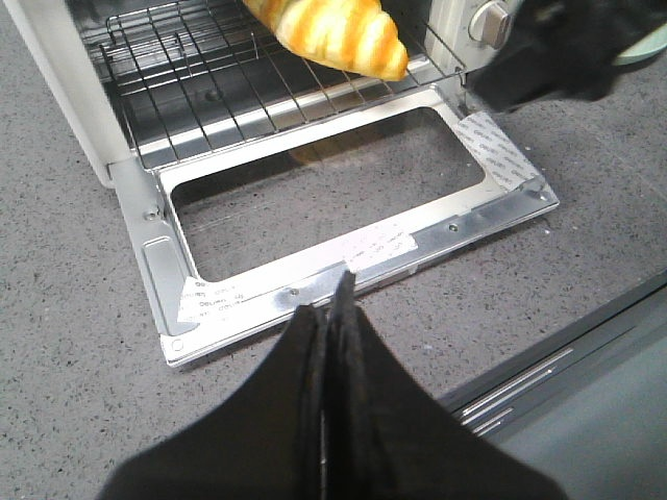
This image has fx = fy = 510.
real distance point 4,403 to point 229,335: 146 mm
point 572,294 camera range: 360 mm
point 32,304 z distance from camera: 354 mm
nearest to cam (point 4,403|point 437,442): Point 437,442
